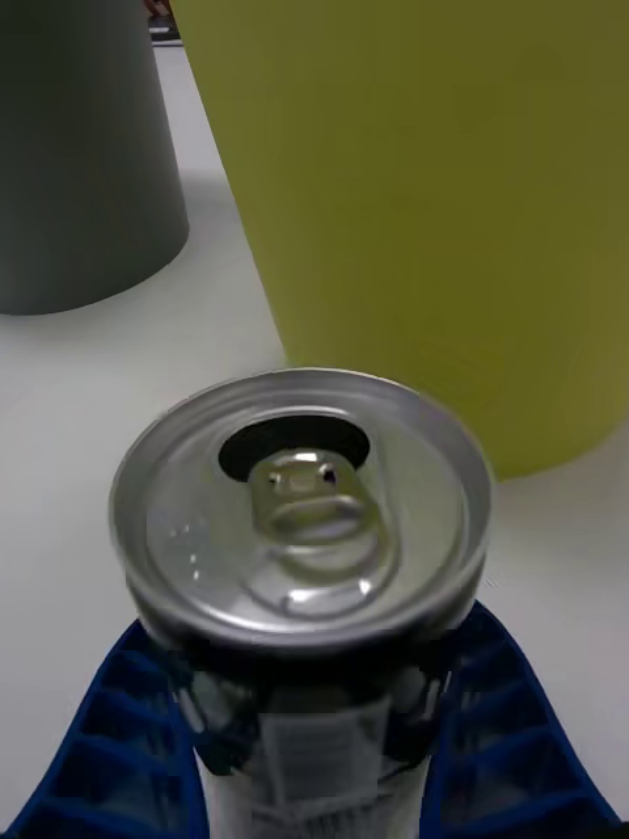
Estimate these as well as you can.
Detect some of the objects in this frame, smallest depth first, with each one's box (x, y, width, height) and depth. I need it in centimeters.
1. yellow bucket: [176, 0, 453, 476], 11.6 cm
2. dark gray bucket: [0, 0, 189, 315], 28.0 cm

